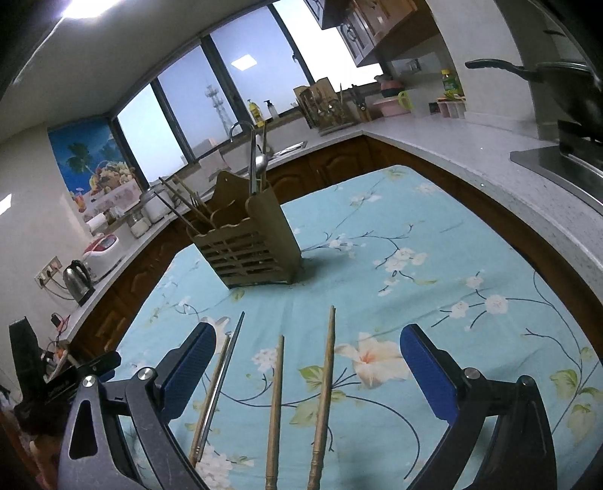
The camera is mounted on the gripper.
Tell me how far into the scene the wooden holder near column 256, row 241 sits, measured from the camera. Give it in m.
0.314 m
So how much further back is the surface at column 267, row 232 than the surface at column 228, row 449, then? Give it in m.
0.150 m
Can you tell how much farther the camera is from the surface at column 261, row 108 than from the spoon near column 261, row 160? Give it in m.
1.349 m
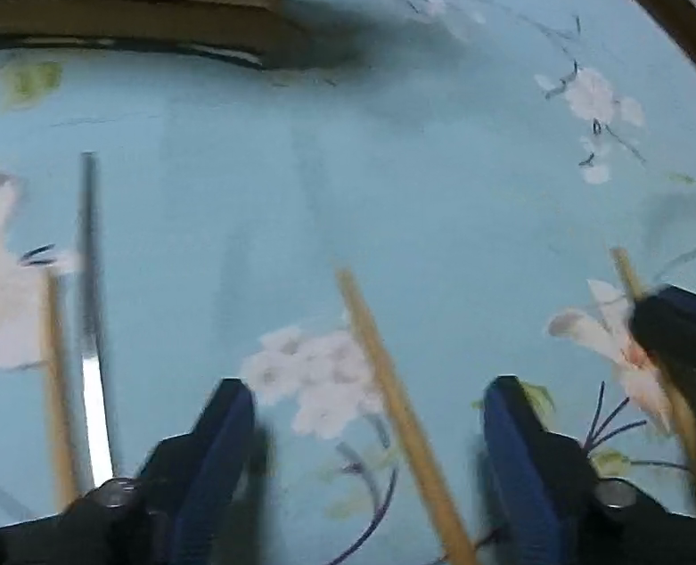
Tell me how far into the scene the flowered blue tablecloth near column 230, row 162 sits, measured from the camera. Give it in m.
0.180 m
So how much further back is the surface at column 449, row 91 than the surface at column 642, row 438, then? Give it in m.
0.063 m
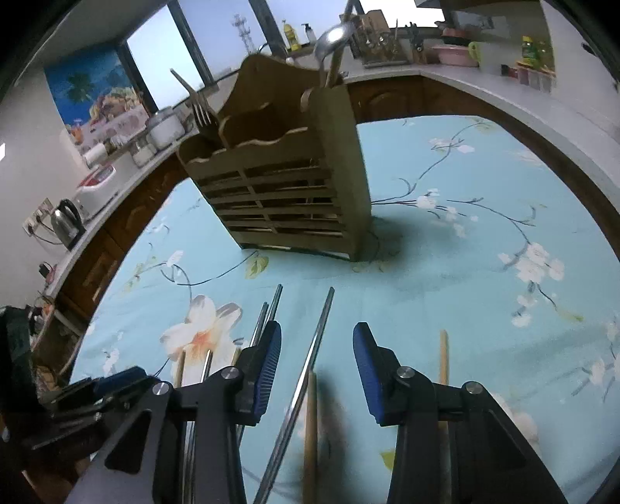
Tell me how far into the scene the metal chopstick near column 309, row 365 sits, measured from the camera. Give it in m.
0.155 m
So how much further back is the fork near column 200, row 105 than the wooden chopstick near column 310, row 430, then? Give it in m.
0.056 m
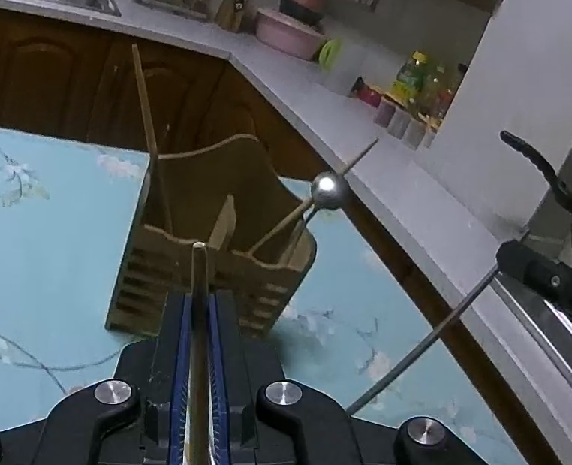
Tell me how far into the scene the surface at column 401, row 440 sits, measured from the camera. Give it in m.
0.069 m
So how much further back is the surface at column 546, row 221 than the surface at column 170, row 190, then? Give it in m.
0.506 m
